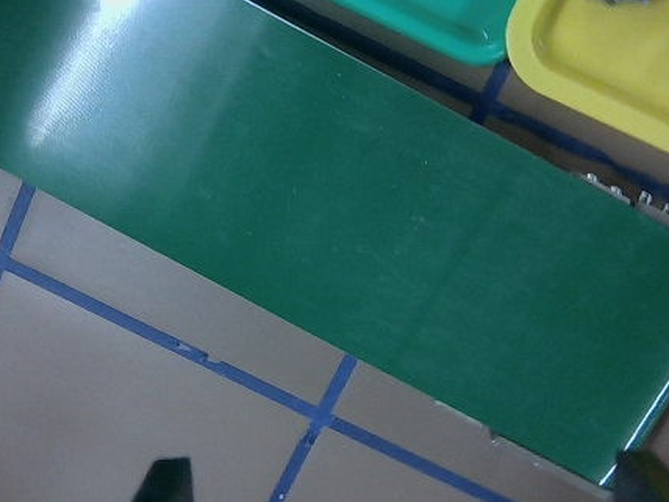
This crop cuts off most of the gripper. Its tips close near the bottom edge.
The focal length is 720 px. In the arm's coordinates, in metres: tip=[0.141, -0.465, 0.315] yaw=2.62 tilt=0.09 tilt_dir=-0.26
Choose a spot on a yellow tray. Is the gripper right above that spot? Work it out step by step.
Yellow tray: pixel (635, 66)
Going straight down, the gripper lands at: (405, 264)
Offset right in the image ≈ 0.142 m
Offset up in the image ≈ 0.112 m
Image right, in the arm's axes = (cos(yaw), sin(yaw)) = (cos(2.62), sin(2.62)) = (-0.867, 0.498)
Image up, in the arm's axes = (-sin(yaw), cos(yaw)) = (-0.498, -0.867)
Move = offset right × image right + offset up × image up = 0.142 × (-0.867, 0.498) + 0.112 × (-0.498, -0.867) = (-0.179, -0.026) m
New position = tip + move = (0.141, -0.465) + (-0.179, -0.026) = (-0.038, -0.491) m
Length of the move = √((-0.179)² + (-0.026)²) = 0.181 m
Lined up (within 0.02 m)? 0.181 ≥ 0.02, so no
